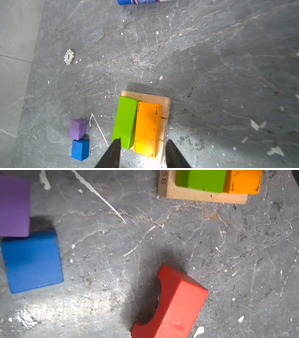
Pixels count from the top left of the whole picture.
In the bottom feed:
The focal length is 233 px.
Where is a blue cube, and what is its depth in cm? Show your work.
Pixel: (32, 260)
Edges: (28, 237), (38, 287)
Size in the image = √((38 - 28)² + (287 - 237)²) = 51 px
Real size ≈ 2.9 cm
Depth = focal length × real size / size in the image = 233 × 2.9 / 51 = 13.2 cm
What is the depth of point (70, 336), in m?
0.17
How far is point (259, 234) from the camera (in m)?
0.22
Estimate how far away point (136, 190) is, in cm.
16.6
